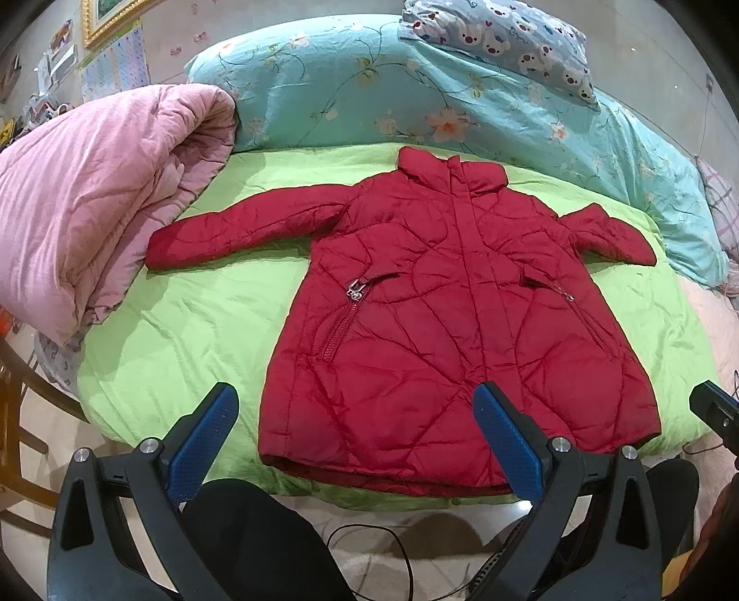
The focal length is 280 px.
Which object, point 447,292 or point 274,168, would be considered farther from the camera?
point 274,168

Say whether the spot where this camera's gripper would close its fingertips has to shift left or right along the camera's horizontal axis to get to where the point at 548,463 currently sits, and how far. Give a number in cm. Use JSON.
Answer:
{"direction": "right", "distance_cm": 5.4}

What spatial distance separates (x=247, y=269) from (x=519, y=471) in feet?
1.453

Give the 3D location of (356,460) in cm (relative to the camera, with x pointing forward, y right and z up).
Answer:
(22.2, 0.0, -13.7)

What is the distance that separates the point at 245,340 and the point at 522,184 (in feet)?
2.012

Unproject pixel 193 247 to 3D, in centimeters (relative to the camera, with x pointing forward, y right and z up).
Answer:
(43.0, -28.3, 9.8)

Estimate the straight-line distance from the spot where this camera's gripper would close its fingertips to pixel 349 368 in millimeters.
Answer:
149

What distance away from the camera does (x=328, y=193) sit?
41.1cm

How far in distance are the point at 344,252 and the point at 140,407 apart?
373 mm

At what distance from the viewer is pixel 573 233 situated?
353 millimetres

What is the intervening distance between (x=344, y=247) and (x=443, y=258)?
136mm

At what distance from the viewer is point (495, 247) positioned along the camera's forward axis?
37.8 cm

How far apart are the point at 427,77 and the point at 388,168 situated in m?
0.235

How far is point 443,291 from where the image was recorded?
0.333 m

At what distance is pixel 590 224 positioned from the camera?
359mm

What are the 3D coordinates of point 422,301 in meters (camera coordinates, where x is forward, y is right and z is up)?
(0.328, 0.077, 0.002)

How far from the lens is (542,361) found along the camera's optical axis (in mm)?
236

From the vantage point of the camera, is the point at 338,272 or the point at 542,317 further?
the point at 338,272

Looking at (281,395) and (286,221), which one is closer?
(281,395)

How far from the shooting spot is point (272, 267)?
0.428 m

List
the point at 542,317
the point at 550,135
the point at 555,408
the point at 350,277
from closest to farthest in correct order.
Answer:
1. the point at 555,408
2. the point at 542,317
3. the point at 350,277
4. the point at 550,135

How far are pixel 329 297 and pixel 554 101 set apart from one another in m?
0.709

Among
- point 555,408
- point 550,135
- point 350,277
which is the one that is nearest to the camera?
point 555,408

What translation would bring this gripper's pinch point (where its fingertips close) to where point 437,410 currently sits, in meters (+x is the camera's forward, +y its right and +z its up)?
(0.111, 0.075, -0.063)

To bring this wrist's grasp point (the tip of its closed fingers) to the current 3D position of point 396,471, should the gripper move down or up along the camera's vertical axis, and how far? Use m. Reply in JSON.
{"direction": "down", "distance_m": 0.109}

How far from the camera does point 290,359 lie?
275 millimetres

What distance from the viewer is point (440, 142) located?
58.0 centimetres
